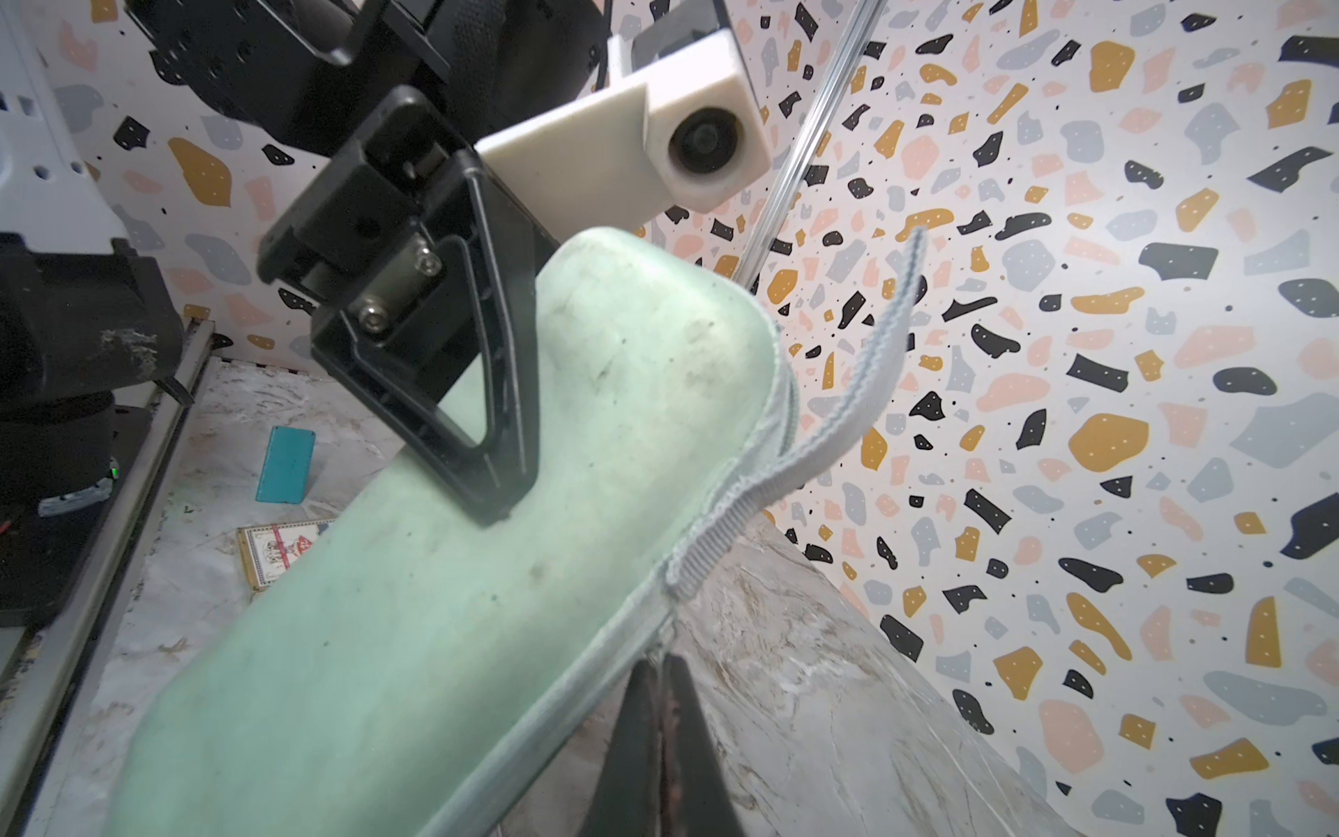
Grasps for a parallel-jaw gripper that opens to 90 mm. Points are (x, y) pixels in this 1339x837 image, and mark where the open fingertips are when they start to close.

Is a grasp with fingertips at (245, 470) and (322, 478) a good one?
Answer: Yes

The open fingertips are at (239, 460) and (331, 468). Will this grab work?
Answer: Yes

